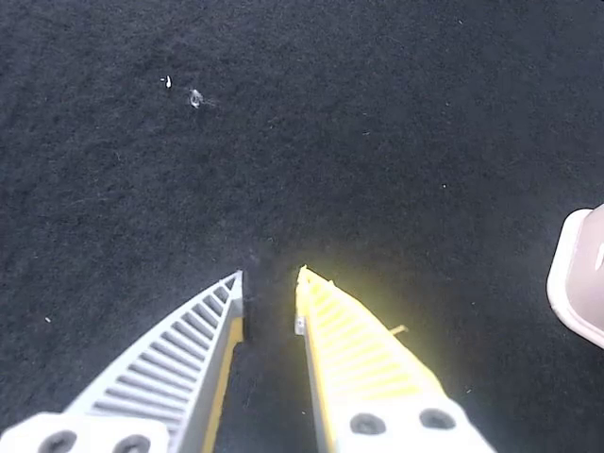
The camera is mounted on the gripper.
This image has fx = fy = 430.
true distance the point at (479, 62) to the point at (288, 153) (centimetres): 14.3
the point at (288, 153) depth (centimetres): 21.3
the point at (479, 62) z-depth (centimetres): 26.5
